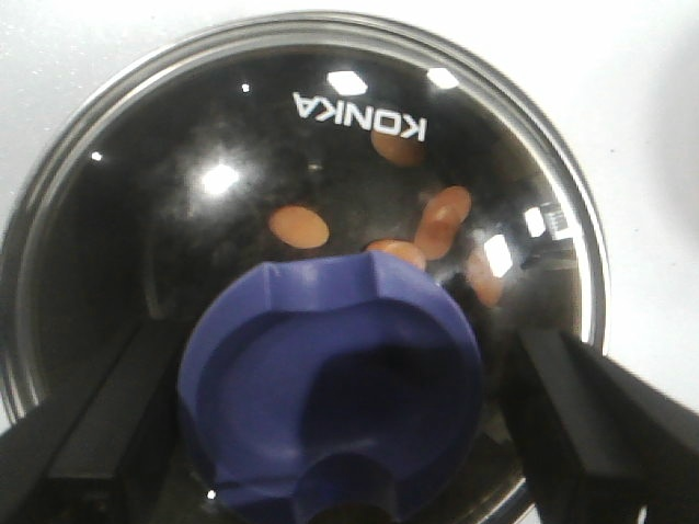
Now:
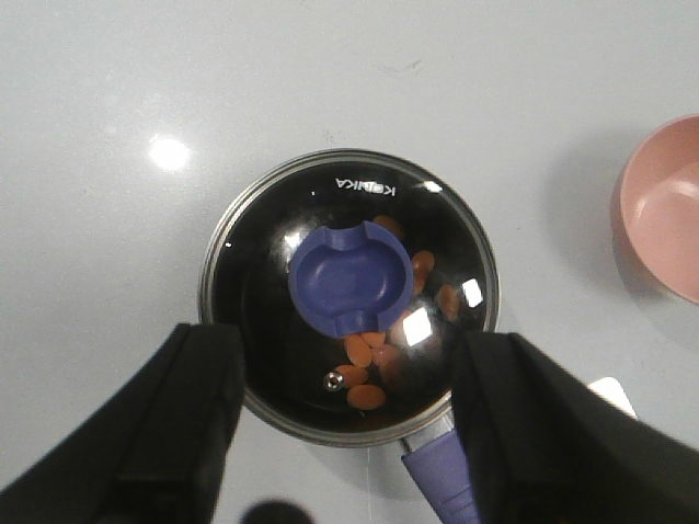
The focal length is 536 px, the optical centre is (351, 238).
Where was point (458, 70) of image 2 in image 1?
out of view
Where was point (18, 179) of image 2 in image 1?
out of view
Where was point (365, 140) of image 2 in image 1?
out of view
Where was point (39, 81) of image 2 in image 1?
out of view
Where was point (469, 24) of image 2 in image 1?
out of view
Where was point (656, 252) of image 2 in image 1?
out of view
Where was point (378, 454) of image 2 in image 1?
hidden
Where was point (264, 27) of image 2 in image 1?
out of view
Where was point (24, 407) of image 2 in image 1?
out of view
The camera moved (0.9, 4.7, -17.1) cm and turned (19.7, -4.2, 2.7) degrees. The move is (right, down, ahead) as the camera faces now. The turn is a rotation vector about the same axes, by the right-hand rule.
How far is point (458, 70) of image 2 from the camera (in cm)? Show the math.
Same point in image 1: out of view, so can't triangulate
Depth ≈ 44.3 cm
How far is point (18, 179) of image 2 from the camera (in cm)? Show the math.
Same point in image 1: out of view, so can't triangulate
Depth ≈ 41.9 cm
